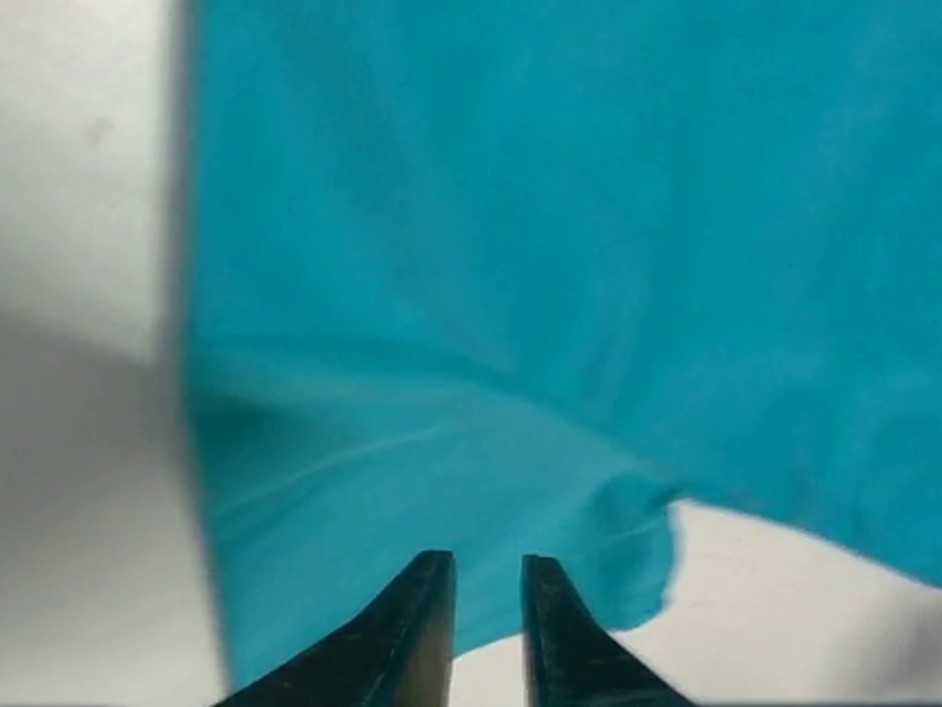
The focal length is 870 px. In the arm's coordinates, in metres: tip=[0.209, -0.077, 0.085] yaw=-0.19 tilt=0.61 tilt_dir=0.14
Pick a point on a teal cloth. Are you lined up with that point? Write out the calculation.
Teal cloth: pixel (828, 238)
Going straight down, the gripper lands at: (326, 388)
Error right in the picture ≈ 0.154 m
Error up in the picture ≈ 0.000 m
Picture right, in the arm's axes = (cos(yaw), sin(yaw)) = (cos(-0.19), sin(-0.19)) = (0.982, -0.189)
Picture up, in the arm's axes = (-sin(yaw), cos(yaw)) = (0.189, 0.982)
Move = error right × picture right + error up × picture up = 0.154 × (0.982, -0.189) + 0.000 × (0.189, 0.982) = (0.151, -0.029) m
Target = tip + move = (0.209, -0.077) + (0.151, -0.029) = (0.360, -0.106) m
Distance to move = √(0.151² + (-0.029)²) = 0.154 m
Lined up (within 0.02 m)? 0.154 ≥ 0.02, so no
